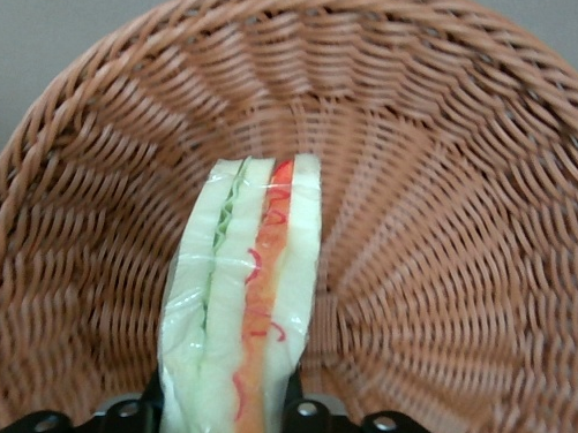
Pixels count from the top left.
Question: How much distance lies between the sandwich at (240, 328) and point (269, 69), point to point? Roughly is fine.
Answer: Roughly 114 mm.

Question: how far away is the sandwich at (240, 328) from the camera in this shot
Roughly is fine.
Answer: 137 mm or so.

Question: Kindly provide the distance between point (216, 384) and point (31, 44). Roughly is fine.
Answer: Around 195 mm.

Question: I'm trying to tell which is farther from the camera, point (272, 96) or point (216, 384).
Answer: Point (272, 96) is the more distant one.

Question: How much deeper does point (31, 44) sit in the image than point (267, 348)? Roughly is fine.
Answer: 82 mm farther.

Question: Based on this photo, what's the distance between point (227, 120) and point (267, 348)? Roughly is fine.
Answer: approx 117 mm

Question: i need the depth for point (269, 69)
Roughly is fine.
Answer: 195 mm or so.

